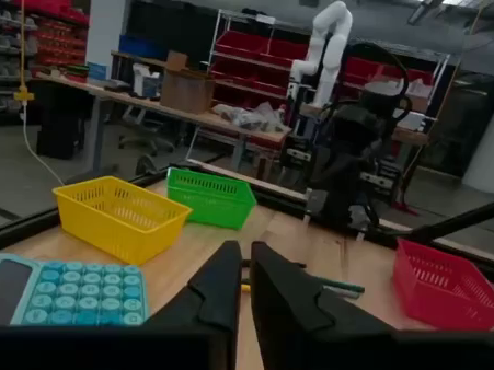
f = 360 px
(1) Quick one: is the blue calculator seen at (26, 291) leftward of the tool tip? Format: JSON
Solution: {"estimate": true}
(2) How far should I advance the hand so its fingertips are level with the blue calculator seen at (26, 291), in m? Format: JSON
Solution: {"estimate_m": 0.172}
